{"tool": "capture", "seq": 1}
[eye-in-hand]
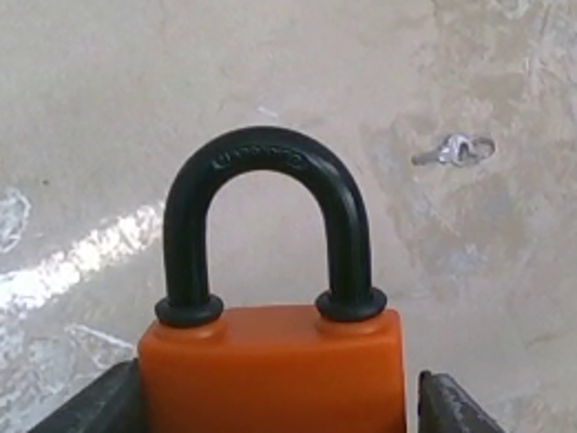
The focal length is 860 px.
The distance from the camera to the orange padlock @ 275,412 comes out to 131 millimeters.
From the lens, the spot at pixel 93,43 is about 326 millimeters away.
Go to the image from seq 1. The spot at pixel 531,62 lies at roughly 439 millimeters from the camera.
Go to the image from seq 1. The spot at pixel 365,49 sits 388 millimeters from the camera.
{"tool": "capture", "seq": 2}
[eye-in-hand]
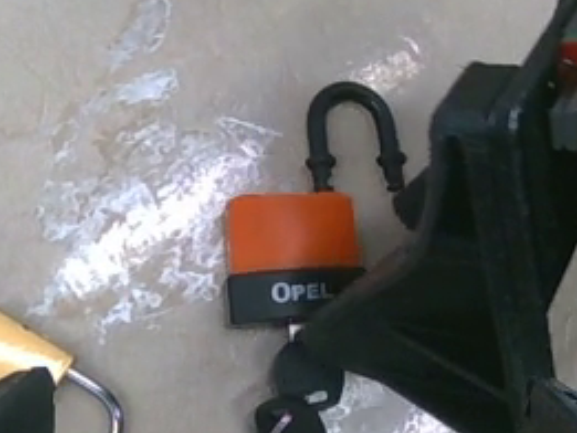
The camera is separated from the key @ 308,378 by 277 millimeters.
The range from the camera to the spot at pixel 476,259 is 185 millimeters.
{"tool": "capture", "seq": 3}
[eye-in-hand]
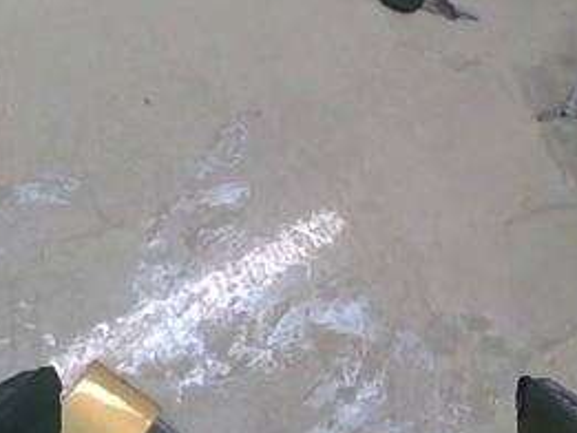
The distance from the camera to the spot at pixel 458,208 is 393 millimeters.
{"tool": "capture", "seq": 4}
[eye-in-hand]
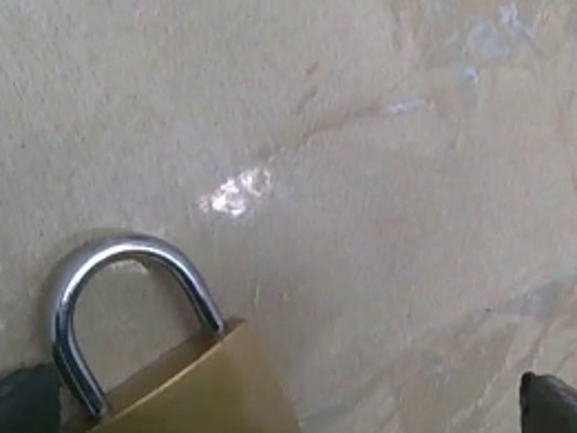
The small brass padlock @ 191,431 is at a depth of 155 millimeters.
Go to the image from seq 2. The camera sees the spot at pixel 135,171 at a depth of 293 millimeters.
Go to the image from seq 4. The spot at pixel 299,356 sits 181 millimeters from the camera.
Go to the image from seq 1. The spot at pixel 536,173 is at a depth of 420 millimeters.
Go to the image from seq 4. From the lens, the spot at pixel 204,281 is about 165 millimeters away.
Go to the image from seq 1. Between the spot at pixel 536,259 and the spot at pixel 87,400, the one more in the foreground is the spot at pixel 87,400.
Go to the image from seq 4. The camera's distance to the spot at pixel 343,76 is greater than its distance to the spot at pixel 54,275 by 29 millimeters.
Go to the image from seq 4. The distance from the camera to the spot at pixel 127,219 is 160 millimeters.
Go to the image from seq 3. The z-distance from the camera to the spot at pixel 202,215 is 356 millimeters.
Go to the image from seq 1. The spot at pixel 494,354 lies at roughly 375 millimeters from the camera.
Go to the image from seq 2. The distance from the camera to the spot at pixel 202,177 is 296 millimeters.
